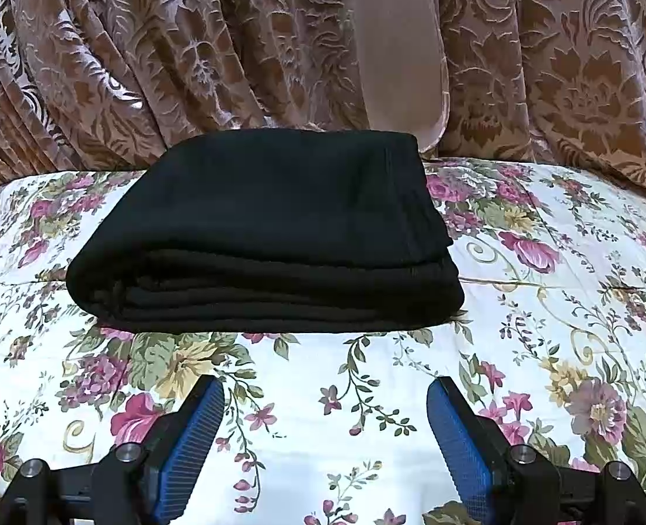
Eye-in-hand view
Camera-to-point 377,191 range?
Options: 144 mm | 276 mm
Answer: 276 mm
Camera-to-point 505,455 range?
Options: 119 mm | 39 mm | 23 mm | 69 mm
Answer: 69 mm
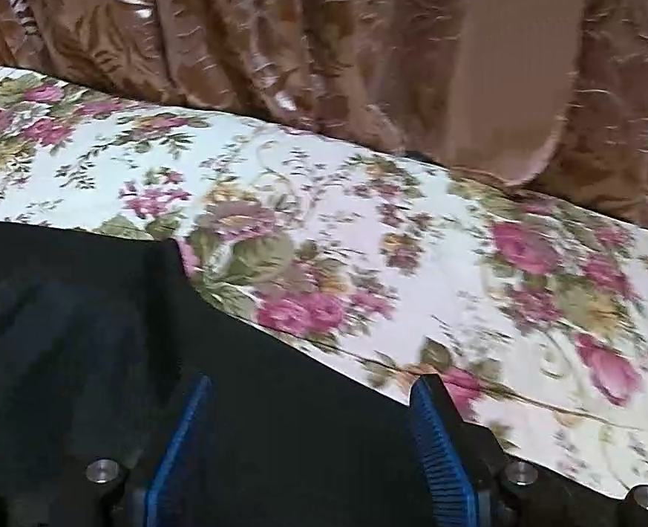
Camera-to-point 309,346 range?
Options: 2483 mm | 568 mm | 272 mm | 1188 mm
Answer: 272 mm
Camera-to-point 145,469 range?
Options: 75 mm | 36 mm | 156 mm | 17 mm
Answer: 75 mm
